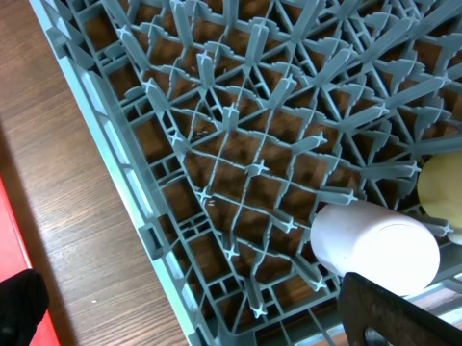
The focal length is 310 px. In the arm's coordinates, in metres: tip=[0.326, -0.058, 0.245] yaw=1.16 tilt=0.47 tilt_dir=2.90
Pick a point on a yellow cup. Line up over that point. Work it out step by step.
Yellow cup: at (461, 187)
Where the gripper would land: (209, 213)
Error right in the image ~ 0.205 m
Error up in the image ~ 0.030 m
Image right, in the arm's axes = (cos(yaw), sin(yaw)) = (cos(1.16), sin(1.16)) = (0.399, 0.917)
Image up, in the arm's axes = (-sin(yaw), cos(yaw)) = (-0.917, 0.399)
Move = error right * image right + error up * image up = 0.205 * (0.399, 0.917) + 0.030 * (-0.917, 0.399) = (0.054, 0.200) m
Target = tip + move = (0.326, -0.058) + (0.054, 0.200) = (0.380, 0.142) m
Distance to move = sqrt(0.054**2 + 0.200**2) = 0.207 m
Lined up to begin with (within 0.02 m)? 0.207 >= 0.02, so no
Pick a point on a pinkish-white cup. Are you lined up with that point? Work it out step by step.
Pinkish-white cup: at (375, 245)
Where the gripper would land: (209, 213)
Error right in the image ~ 0.118 m
Error up in the image ~ -0.011 m
Image right, in the arm's axes = (cos(yaw), sin(yaw)) = (cos(1.16), sin(1.16)) = (0.399, 0.917)
Image up, in the arm's axes = (-sin(yaw), cos(yaw)) = (-0.917, 0.399)
Move = error right * image right + error up * image up = 0.118 * (0.399, 0.917) + (-0.011) * (-0.917, 0.399) = (0.057, 0.104) m
Target = tip + move = (0.326, -0.058) + (0.057, 0.104) = (0.383, 0.046) m
Distance to move = sqrt(0.057**2 + 0.104**2) = 0.119 m
Lined up (within 0.02 m)? 0.119 >= 0.02, so no
